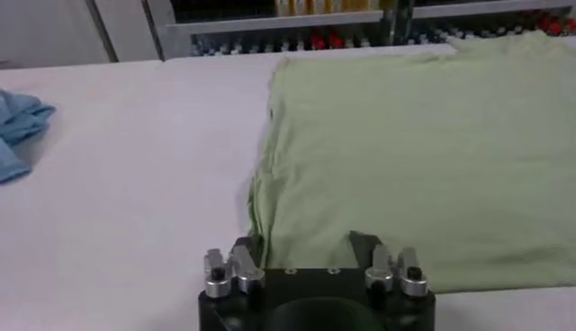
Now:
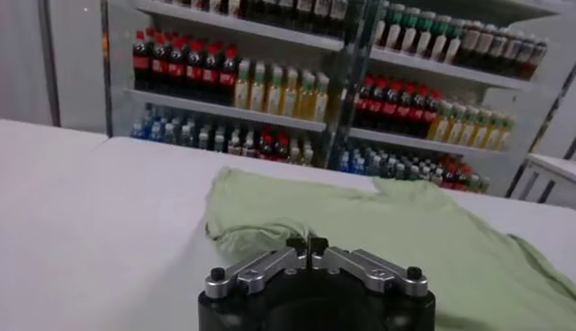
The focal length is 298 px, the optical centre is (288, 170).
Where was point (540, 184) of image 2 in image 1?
out of view
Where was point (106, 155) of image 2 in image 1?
[165, 75]
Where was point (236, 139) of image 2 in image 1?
[286, 51]
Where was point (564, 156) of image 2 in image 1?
out of view
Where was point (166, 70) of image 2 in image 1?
out of view
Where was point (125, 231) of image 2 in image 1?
[198, 131]
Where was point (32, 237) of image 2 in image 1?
[123, 147]
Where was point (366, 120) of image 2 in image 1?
out of view
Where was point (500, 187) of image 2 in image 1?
out of view
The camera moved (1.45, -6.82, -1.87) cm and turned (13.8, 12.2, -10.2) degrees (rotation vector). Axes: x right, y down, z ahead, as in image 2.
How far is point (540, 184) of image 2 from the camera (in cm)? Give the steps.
Same point in image 1: out of view, so can't triangulate
Estimated depth ≈ 232.4 cm
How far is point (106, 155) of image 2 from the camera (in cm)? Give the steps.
Same point in image 1: (165, 75)
Lens distortion: small
With the camera's turn undone = (165, 75) rotated by (-13.8, -12.2, 10.2) degrees = (107, 117)
Shift in y = 117 - 155 = -38 px
Pixels from centre = 117 - 170 = -53 px
Depth = (focal length · move down - pixels from centre · move ahead) / shift = (298 · (-6.82) - (-53) · (-1.87)) / (-38) = (-2032.36 - 99.11) / (-38) = -2131.47 / (-38) = 56.1 cm
